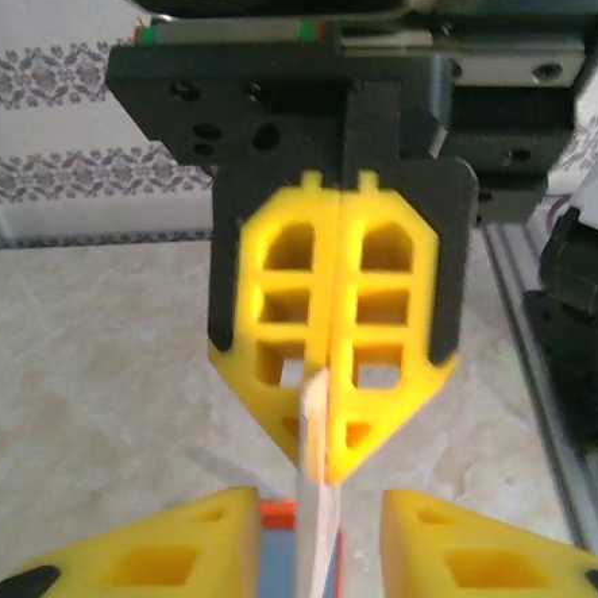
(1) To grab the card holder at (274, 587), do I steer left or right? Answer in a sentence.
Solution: To bring the tool in line with the card holder at (274, 587), nudge it left.
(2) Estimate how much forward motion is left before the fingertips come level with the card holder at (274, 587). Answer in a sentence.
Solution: The remaining forward travel before the fingers are even with the card holder at (274, 587) is 16.4 cm.
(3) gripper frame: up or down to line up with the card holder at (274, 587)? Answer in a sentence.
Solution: In the gripper frame, pointing straight at the card holder at (274, 587) requires the gripper to move down.
